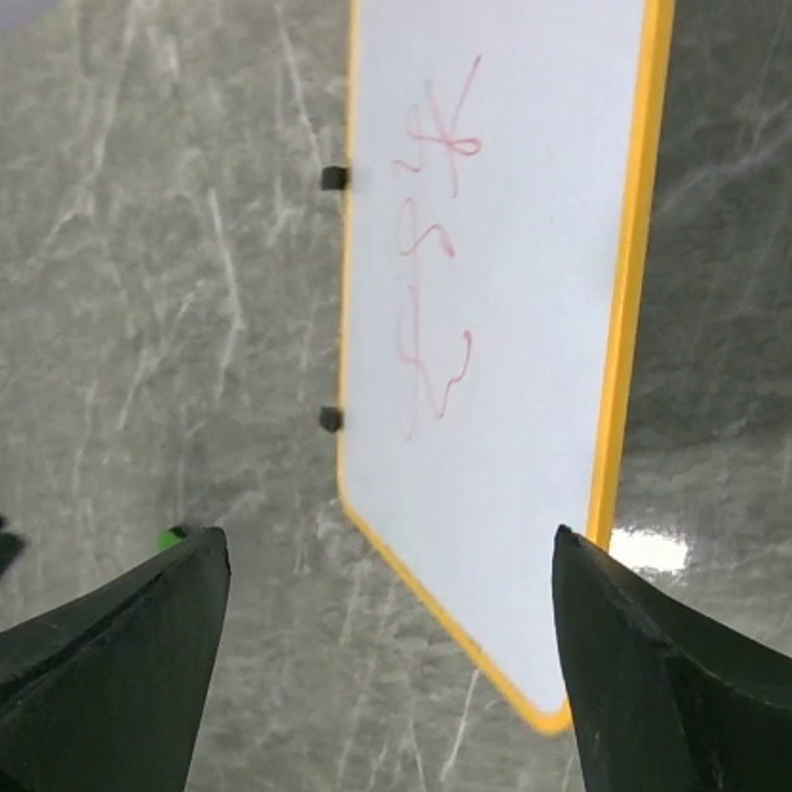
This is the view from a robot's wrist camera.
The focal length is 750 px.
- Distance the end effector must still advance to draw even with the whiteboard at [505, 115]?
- 17.5 cm
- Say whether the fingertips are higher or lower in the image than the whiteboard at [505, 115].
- lower
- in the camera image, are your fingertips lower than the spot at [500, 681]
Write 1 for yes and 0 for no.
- 0
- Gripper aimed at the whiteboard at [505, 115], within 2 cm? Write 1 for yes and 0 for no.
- 0
